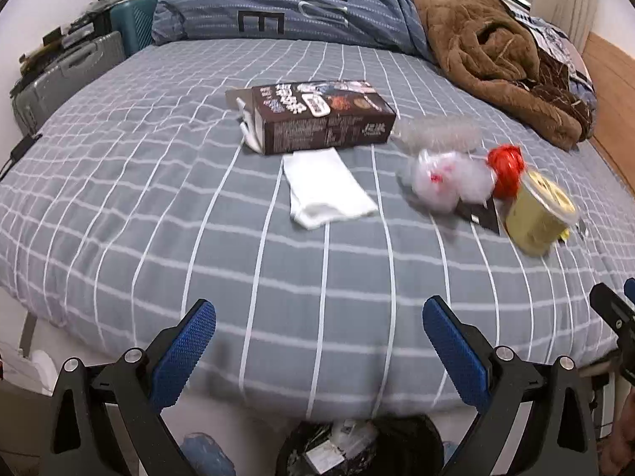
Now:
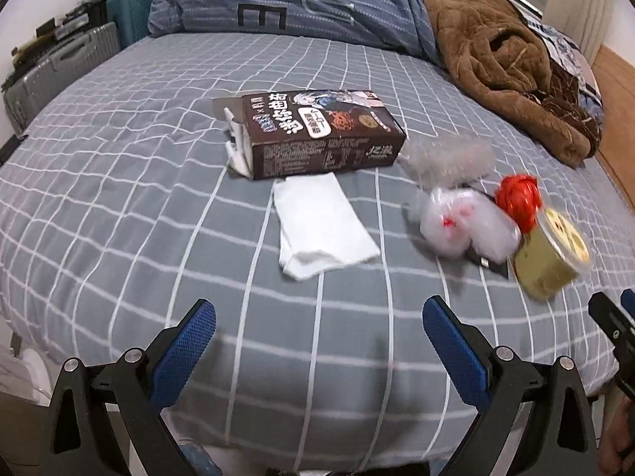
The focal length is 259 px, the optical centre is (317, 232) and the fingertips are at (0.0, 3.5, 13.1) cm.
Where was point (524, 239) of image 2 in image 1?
[512, 201]
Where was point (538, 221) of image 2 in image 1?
[522, 181]
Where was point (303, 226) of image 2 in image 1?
[309, 188]
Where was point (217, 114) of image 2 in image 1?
[229, 104]
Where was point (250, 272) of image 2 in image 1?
[264, 224]
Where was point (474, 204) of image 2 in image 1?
[457, 161]
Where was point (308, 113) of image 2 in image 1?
[310, 98]
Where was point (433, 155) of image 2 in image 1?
[421, 131]
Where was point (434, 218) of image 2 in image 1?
[422, 175]
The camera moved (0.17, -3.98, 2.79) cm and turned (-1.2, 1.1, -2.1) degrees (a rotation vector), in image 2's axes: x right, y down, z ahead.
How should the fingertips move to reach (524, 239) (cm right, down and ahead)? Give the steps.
Match in image 1: (512, 201)
Lens distortion: too large to triangulate
Estimated depth ~ 20.8 cm
Right of the camera ~ 21.8 cm
Down from the camera ~ 0.8 cm
From the fingertips = (right, down, depth) - fingertips = (21.8, 0.8, 20.8) - (0.0, 3.5, 13.1) = (21.8, -2.7, 7.7) cm
Is that point where the fingertips would close? no
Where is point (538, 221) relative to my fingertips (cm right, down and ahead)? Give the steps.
Match in image 1: (522, 181)
Lens distortion: too large to triangulate
Estimated depth ~ 17.3 cm
Right of the camera ~ 20.3 cm
Down from the camera ~ -1.0 cm
From the fingertips = (right, down, depth) - fingertips = (20.3, -1.0, 17.3) - (0.0, 3.5, 13.1) = (20.3, -4.5, 4.2) cm
Is that point where the fingertips would close? no
